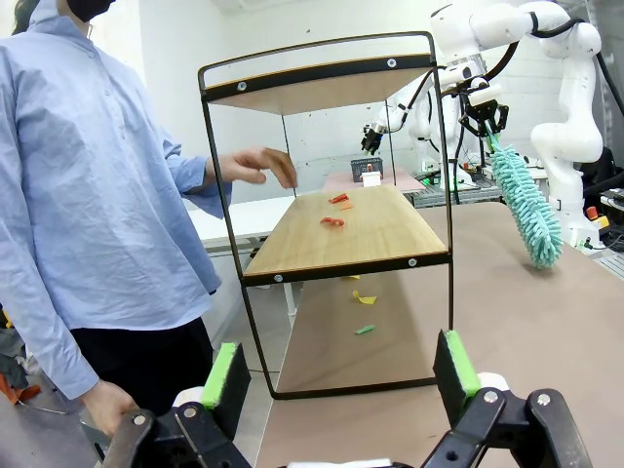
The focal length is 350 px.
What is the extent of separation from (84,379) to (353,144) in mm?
3440

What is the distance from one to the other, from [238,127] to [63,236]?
3.145 m

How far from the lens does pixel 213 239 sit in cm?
120.8

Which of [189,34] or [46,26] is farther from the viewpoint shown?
[189,34]

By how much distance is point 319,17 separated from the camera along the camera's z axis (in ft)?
10.344

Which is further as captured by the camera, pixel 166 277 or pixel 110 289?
pixel 166 277

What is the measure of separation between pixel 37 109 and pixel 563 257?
0.939 metres

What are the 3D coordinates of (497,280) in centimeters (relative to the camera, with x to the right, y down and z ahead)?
(32.9, 7.3, 56.4)

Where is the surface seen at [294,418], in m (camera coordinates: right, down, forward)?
(-0.019, 0.194, 0.348)

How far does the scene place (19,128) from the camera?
1.115 ft

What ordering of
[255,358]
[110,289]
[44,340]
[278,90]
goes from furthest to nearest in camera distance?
[255,358]
[110,289]
[44,340]
[278,90]

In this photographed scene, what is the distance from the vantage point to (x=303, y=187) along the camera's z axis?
3666mm

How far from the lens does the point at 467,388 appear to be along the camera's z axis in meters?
0.096

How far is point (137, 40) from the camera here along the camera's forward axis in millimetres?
1605

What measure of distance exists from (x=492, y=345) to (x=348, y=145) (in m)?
3.324

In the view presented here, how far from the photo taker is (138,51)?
1624 mm

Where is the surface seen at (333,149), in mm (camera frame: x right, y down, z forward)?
(223, -922, 3549)

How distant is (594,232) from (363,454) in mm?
1000

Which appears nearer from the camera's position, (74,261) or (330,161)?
(74,261)

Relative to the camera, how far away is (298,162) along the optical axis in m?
3.592

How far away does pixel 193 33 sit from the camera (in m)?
2.351

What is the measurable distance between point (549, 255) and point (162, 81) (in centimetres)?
213.3

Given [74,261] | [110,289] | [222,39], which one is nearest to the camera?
[74,261]
